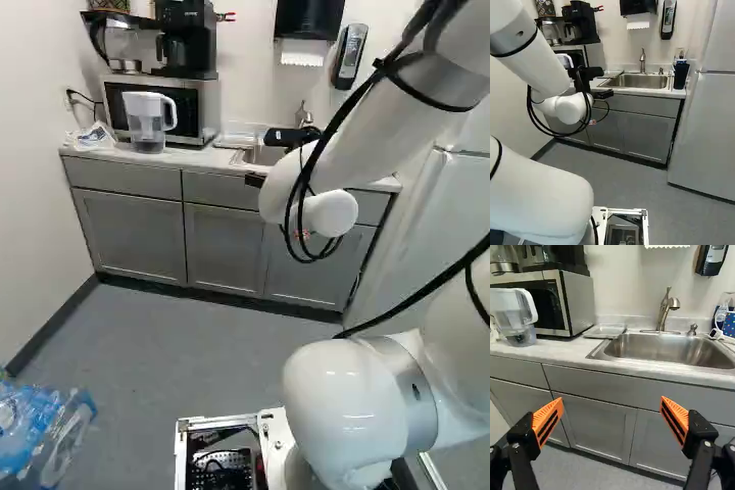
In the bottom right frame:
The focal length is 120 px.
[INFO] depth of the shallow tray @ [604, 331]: 0.86m
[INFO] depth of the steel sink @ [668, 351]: 0.82m
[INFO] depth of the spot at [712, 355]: 0.64m
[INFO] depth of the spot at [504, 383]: 0.70m
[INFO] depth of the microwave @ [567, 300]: 0.59m
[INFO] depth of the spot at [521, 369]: 0.60m
